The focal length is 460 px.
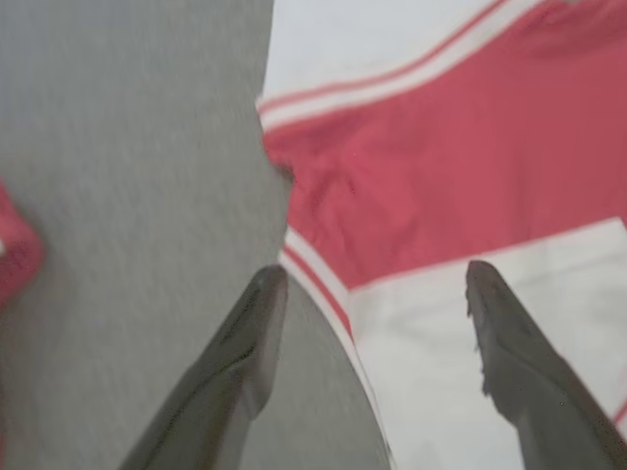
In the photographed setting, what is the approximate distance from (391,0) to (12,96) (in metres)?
0.191

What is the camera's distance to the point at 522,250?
19.4 cm

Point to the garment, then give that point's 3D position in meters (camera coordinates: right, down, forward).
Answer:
[575, 160], at (0.125, -0.036, 0.206)

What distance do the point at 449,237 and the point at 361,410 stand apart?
0.264 feet

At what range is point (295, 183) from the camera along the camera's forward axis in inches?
7.87

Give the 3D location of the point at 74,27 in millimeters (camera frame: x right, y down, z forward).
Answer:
(-121, -105, 248)

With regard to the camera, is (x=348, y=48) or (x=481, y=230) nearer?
(x=481, y=230)

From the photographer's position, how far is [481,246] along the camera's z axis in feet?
0.642

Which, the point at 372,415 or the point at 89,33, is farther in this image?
the point at 89,33

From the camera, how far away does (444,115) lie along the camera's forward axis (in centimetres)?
21.2

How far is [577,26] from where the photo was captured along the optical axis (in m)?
0.231

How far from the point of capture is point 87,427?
0.611 feet

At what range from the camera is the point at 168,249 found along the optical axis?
0.671 feet

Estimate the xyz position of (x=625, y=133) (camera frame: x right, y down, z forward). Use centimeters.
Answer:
(15.3, -5.0, 20.8)

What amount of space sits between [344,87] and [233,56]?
59 millimetres

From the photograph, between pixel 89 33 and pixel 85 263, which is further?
pixel 89 33

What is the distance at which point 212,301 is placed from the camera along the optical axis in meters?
0.197

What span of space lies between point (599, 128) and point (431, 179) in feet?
0.301
